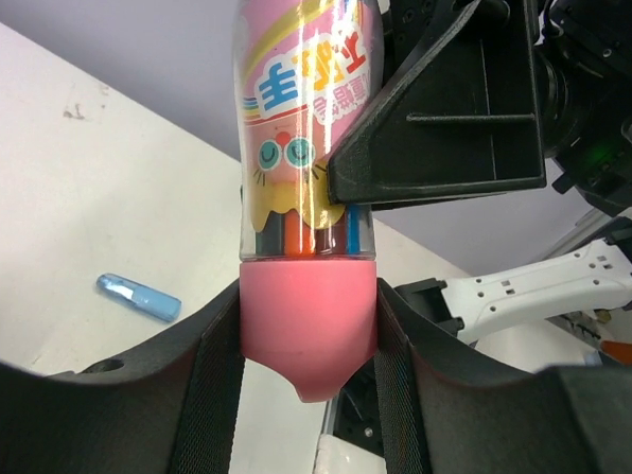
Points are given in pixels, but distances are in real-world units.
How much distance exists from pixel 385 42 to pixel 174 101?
56.2 centimetres

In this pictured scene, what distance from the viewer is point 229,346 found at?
11.5cm

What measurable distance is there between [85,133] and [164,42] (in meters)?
0.18

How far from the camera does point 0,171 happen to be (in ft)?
1.49

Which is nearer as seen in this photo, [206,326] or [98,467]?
[98,467]

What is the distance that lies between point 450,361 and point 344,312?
0.131 ft

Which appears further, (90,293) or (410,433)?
(90,293)

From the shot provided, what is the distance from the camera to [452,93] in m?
0.14

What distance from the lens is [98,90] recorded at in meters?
0.61

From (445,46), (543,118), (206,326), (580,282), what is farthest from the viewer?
(580,282)

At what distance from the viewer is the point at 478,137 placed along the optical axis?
14.0 cm

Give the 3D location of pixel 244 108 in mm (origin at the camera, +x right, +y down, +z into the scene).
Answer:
(-21, -38, 123)

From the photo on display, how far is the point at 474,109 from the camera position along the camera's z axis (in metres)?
0.14

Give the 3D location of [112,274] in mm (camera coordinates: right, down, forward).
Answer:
(-213, 39, 439)

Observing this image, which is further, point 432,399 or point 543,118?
point 543,118

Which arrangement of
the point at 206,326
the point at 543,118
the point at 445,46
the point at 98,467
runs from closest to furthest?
the point at 98,467 → the point at 206,326 → the point at 445,46 → the point at 543,118

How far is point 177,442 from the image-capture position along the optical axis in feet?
0.25

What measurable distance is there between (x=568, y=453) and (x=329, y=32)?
112mm

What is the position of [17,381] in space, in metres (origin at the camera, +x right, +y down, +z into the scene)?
(-0.029, 0.014, 0.041)

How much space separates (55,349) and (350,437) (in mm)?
298

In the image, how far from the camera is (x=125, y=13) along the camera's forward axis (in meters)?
0.60

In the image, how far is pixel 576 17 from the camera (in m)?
0.19

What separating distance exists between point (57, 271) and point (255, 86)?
386 millimetres
